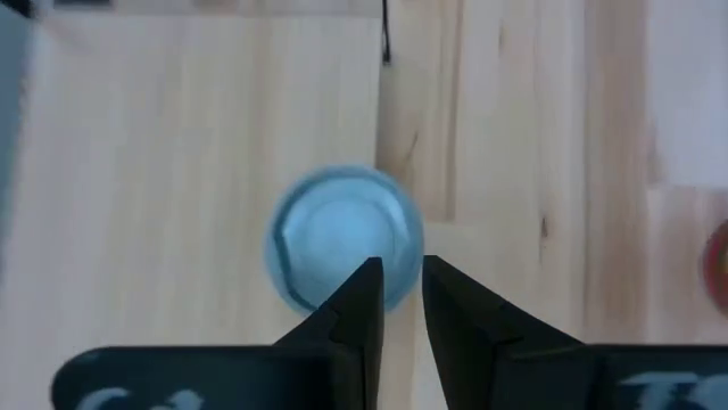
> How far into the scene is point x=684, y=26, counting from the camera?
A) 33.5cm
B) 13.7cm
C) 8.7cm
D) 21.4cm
D) 21.4cm
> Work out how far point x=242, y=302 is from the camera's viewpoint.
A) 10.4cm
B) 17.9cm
B) 17.9cm
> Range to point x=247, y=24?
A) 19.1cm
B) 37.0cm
A) 19.1cm
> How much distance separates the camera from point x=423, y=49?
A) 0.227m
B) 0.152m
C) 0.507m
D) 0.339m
A) 0.227m
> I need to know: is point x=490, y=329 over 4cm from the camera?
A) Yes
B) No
A) Yes
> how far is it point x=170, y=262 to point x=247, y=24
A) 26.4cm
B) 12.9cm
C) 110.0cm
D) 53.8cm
B) 12.9cm
